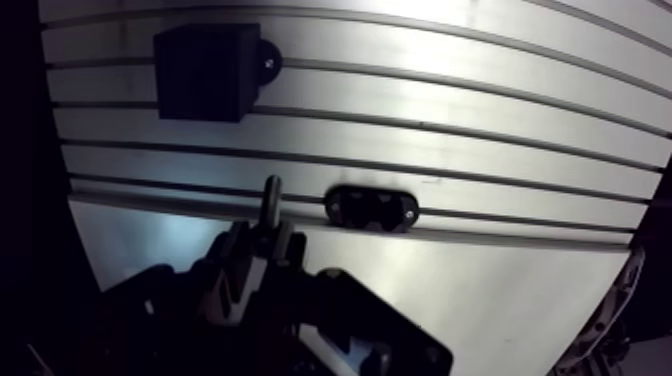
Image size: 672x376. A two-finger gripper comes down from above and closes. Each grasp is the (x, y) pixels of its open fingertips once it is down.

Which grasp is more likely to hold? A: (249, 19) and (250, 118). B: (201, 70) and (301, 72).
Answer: A

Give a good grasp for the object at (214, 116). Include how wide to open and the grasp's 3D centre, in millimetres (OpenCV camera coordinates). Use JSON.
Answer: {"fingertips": [[243, 22], [248, 116]], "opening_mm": 85, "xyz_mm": [-74, -109, 309]}

